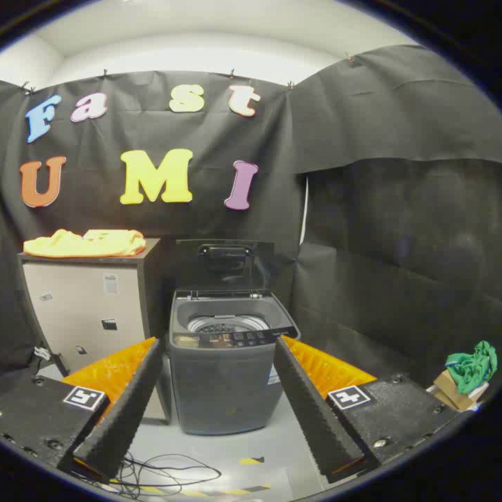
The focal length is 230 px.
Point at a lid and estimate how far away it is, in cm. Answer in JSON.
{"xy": [222, 263], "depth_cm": 79.8}
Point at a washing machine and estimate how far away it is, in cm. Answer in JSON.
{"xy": [229, 323], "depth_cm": 76.8}
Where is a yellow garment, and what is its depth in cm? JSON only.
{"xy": [104, 242], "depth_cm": 54.9}
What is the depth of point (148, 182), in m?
1.034
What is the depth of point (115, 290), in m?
0.503
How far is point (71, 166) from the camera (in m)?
0.921
